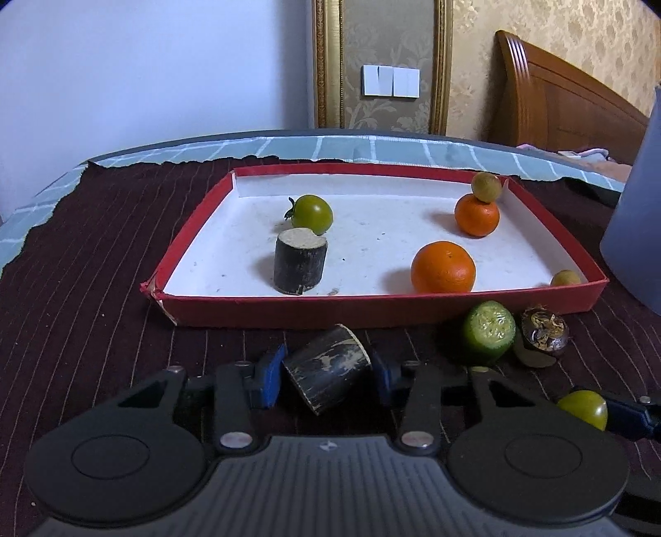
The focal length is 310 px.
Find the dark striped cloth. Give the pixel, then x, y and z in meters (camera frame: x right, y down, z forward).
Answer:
(82, 289), at (-0.221, 0.013, 0.214)

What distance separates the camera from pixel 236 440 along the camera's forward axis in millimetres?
61

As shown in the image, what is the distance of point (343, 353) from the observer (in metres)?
0.129

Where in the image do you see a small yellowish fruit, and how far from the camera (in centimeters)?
[564,278], 18.1 centimeters

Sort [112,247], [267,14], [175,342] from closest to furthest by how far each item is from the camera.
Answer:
[175,342] < [112,247] < [267,14]

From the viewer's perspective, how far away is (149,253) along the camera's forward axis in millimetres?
253

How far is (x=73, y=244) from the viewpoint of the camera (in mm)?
272

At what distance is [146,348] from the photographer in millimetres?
173

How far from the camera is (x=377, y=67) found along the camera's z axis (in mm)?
697

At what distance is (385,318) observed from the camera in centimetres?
17.4

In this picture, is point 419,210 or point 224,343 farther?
point 419,210

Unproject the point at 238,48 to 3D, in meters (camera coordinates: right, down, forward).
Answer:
(-0.248, -0.632, 0.666)

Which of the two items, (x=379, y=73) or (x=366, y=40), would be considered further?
(x=379, y=73)

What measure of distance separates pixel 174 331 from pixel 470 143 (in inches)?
23.09

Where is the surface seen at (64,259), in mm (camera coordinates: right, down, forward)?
(-294, -18, 251)

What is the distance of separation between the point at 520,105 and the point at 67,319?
118.4cm

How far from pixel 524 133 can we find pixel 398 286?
0.980 meters

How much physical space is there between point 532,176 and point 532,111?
64.6cm

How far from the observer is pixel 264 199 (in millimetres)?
315

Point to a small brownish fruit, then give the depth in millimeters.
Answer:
[486, 187], 234 millimeters
